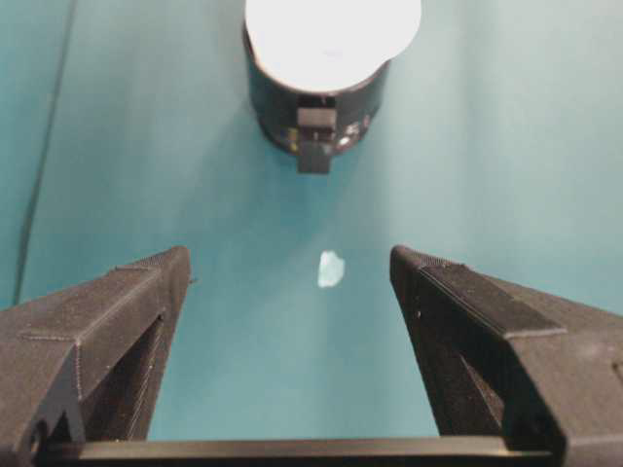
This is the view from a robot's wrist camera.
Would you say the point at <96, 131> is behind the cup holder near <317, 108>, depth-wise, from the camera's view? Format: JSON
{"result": true}
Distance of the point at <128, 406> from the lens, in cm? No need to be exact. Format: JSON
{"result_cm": 12}
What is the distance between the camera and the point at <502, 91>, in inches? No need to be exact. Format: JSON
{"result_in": 14}
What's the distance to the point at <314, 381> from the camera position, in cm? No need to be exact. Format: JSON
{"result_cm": 29}
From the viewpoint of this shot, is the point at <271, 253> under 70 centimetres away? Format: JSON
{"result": true}
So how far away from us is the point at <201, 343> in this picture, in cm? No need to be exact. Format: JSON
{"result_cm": 29}
